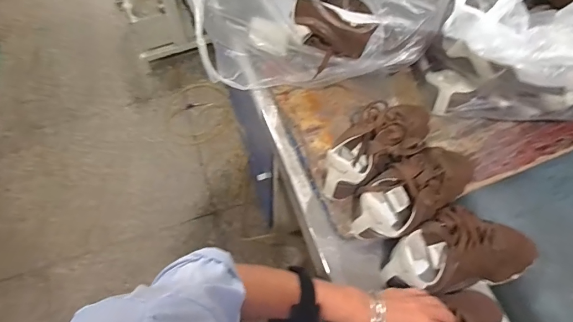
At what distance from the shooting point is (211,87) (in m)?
1.59

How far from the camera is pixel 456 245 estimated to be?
580 mm

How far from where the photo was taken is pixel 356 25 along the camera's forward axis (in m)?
0.67

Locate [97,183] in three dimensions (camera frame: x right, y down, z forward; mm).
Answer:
(-711, 85, 1400)

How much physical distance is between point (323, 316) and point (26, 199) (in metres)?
1.34

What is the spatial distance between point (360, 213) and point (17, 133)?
57.46 inches

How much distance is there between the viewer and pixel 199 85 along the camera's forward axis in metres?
1.59

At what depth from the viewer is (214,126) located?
1543 mm

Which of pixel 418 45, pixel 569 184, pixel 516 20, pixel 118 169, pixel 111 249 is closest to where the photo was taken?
pixel 516 20

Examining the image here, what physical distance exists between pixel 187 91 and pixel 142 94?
213 mm

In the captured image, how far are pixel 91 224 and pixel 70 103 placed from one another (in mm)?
553

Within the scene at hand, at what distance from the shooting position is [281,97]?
767 millimetres

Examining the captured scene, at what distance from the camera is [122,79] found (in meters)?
1.58

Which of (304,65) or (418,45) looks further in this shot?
(304,65)

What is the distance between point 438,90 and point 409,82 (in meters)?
0.07

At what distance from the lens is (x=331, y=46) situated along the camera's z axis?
675 mm

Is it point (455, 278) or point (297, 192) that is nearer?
point (455, 278)

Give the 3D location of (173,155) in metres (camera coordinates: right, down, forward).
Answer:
(-0.443, -0.024, 1.462)

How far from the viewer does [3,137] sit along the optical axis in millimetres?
1431

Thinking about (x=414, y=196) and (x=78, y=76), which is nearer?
(x=414, y=196)

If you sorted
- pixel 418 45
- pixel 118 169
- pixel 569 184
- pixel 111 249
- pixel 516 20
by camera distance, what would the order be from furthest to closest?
pixel 118 169
pixel 111 249
pixel 569 184
pixel 418 45
pixel 516 20

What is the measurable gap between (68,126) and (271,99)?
1.12m

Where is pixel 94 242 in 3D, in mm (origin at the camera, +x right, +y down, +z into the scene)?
(-671, 282, 1309)
